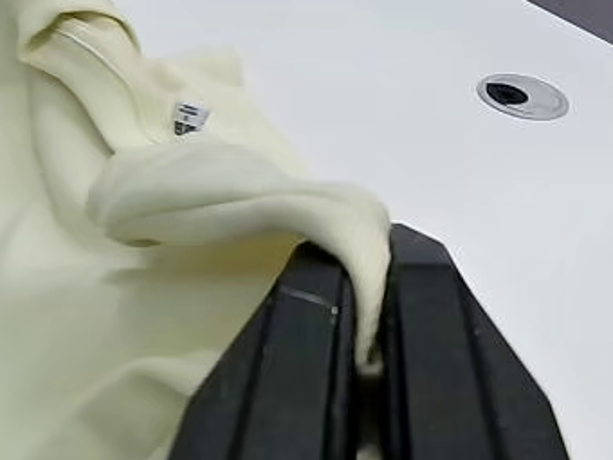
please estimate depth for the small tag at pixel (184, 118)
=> About 0.285m
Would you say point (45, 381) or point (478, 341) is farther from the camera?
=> Point (45, 381)
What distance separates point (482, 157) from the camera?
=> About 0.308m
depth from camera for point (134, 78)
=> About 0.256m
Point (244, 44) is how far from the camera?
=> About 0.396m
